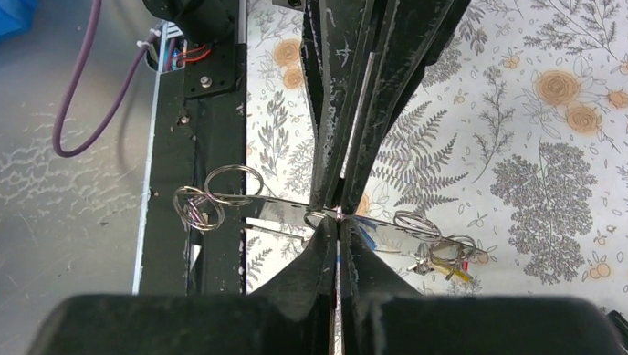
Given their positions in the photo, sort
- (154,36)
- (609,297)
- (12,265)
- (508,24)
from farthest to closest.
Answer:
1. (154,36)
2. (12,265)
3. (508,24)
4. (609,297)

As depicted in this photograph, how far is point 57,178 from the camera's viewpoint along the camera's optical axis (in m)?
0.530

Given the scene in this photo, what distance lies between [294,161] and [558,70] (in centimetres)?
28.8

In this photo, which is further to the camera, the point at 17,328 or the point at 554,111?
the point at 17,328

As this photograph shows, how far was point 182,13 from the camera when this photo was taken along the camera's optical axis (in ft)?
1.506

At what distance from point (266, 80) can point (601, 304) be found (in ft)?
1.341

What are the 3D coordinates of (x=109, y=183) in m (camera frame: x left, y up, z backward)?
(0.251, -0.008, -0.500)

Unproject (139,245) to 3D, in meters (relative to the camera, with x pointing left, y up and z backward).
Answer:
(0.196, -0.076, -0.456)

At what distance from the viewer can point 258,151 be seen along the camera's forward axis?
1.489 feet

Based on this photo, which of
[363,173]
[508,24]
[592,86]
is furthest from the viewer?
[508,24]

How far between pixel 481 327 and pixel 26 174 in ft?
2.143

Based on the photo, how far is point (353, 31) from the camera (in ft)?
0.379

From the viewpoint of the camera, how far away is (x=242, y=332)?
0.032 m

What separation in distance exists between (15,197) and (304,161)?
39.6 centimetres

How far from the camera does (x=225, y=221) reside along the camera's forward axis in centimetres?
43.5

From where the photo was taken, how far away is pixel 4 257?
510 mm

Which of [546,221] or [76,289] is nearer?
[546,221]

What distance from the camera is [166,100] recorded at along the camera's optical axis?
20.36 inches

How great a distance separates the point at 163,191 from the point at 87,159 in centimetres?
13.7

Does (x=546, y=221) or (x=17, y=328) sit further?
(x=17, y=328)

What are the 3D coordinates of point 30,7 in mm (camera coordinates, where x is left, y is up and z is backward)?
(458, 275, -667)

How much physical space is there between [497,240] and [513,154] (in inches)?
3.37

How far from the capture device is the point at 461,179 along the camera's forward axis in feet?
1.225
